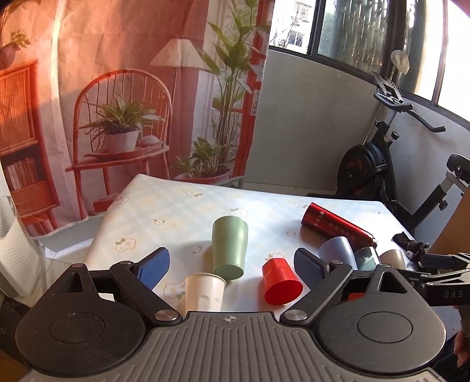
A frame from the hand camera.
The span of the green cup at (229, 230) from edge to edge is 6 cm.
